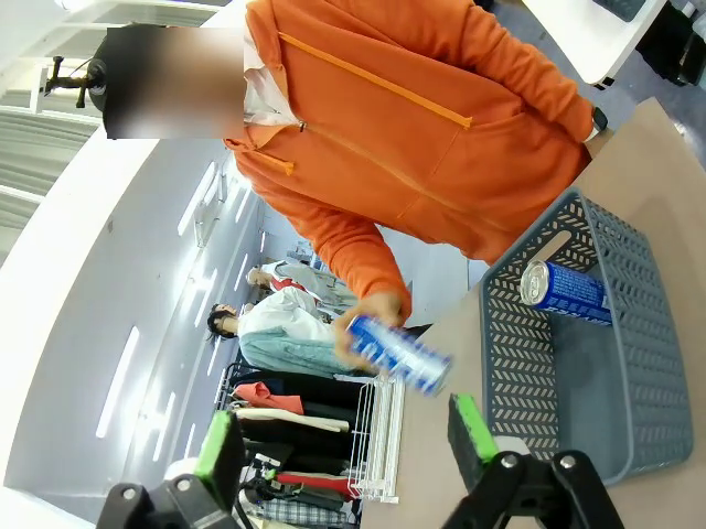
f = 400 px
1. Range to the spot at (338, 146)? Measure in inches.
23in
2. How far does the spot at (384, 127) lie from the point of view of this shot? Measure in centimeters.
55cm
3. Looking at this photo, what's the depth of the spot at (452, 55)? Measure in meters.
0.50m
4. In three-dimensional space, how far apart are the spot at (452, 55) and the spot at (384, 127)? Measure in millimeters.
148mm
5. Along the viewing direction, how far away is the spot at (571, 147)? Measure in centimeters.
57cm
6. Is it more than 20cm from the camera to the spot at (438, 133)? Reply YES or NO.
YES
